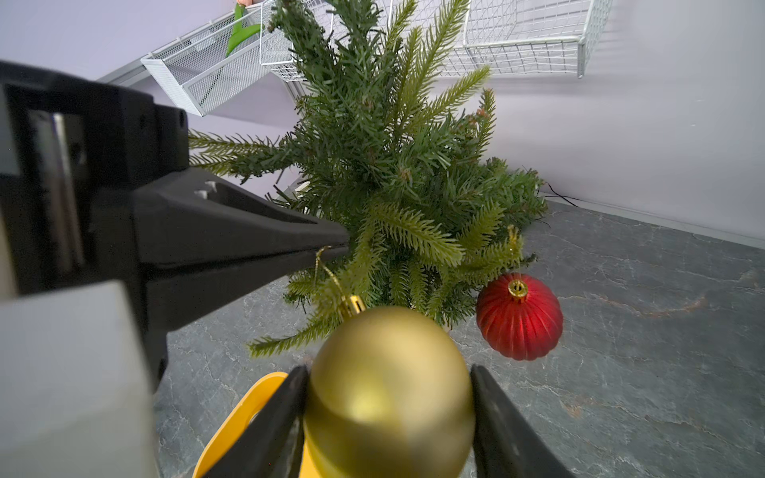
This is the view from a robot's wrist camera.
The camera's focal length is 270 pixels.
Q: Which vertical edge of the frame is the closest one to the red bauble, right or left?
1) left
2) right
A: 2
Q: Suppose the matte gold ornament and the red bauble traded spots. Would the matte gold ornament then be farther from the camera than the red bauble?
1) yes
2) no
A: 1
Q: If the image were rotated 180 degrees, which side would the red bauble be on, left or right?
1) right
2) left
A: 2
Q: Suppose a laser rangefinder on the camera measures both. Which reflection returns later, the matte gold ornament or the red bauble?
1) the red bauble
2) the matte gold ornament
A: 1
